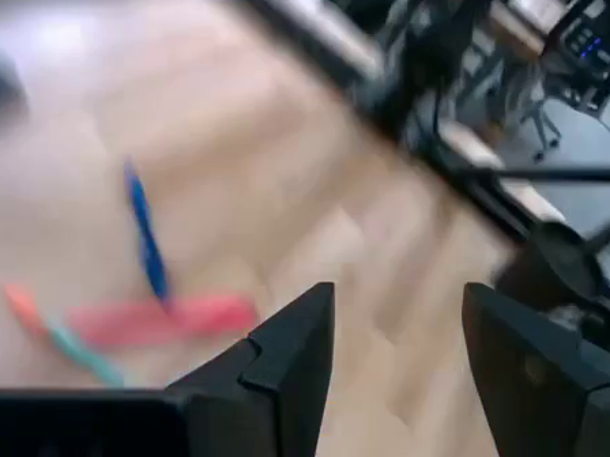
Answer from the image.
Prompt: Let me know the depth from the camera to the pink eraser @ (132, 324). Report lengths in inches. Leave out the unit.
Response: 13.6

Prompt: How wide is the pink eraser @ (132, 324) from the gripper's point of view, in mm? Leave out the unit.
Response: 28

